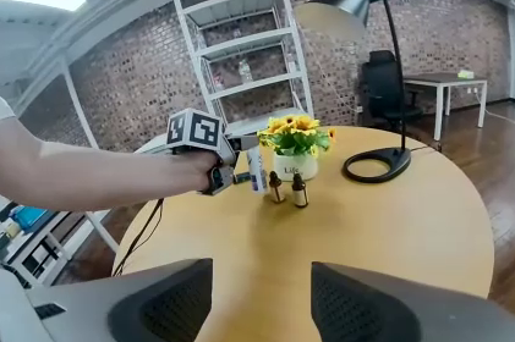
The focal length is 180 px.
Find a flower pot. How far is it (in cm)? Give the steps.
Pixel: (286, 165)
Opposite edges: (274, 167), (317, 167)
Size in the image = 317 − 274 = 43 px
True size ≈ 11.9 cm
Distance = focal length × true size ÷ size in the image = 180 × 11.9 ÷ 43 = 49.8 cm
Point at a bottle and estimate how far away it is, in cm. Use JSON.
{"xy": [300, 188], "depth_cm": 38.7}
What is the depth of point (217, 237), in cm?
39.6
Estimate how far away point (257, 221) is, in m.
0.41
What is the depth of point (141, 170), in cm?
24.4
